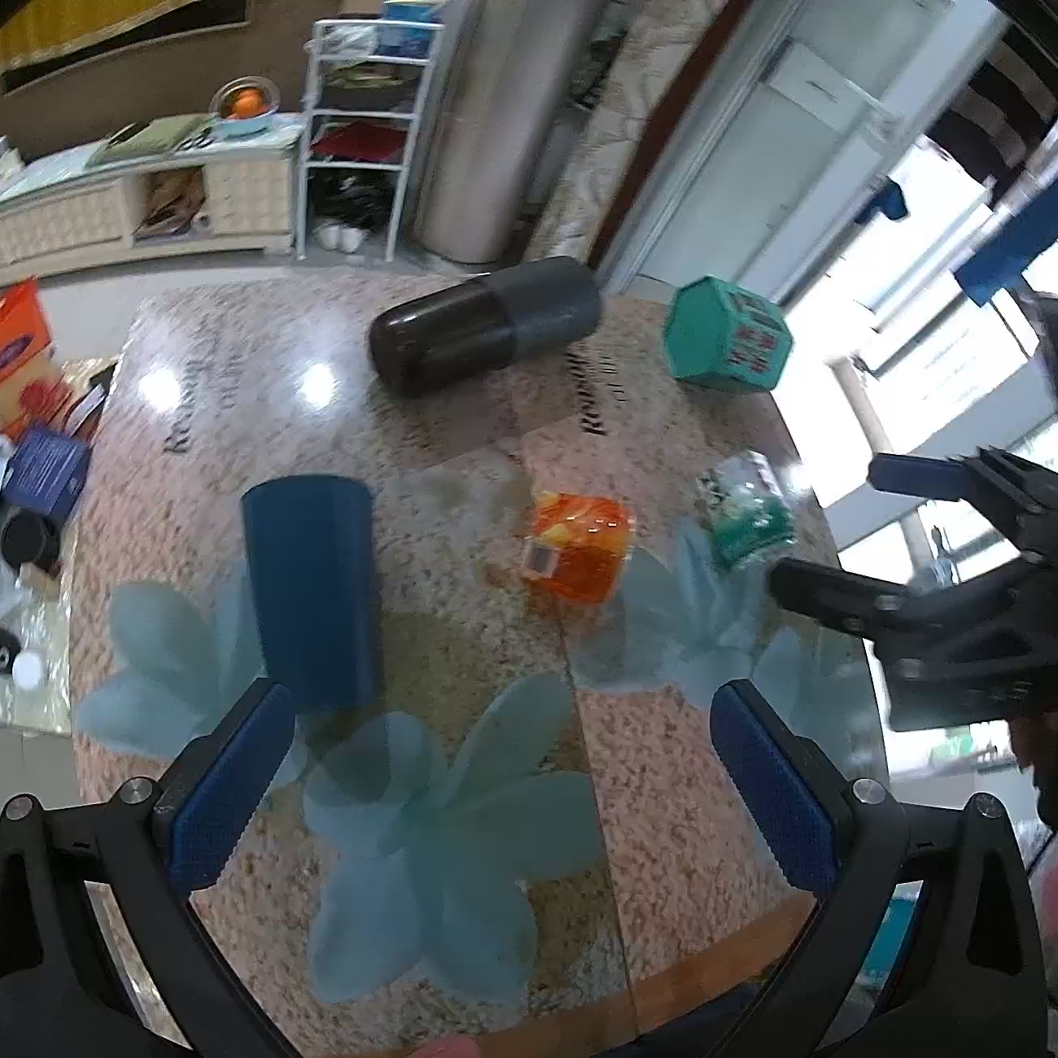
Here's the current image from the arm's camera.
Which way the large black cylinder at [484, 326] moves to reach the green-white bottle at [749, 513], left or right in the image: right.
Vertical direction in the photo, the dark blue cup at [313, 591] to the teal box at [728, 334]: up.
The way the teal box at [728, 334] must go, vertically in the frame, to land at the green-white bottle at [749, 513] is down.
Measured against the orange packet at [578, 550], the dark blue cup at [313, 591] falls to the left in the image.
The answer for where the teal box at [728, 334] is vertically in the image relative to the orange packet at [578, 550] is up.
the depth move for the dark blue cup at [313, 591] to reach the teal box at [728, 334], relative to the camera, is farther
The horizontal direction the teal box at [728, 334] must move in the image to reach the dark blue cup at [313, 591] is left.
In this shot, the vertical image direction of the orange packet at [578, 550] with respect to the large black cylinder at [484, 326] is down.
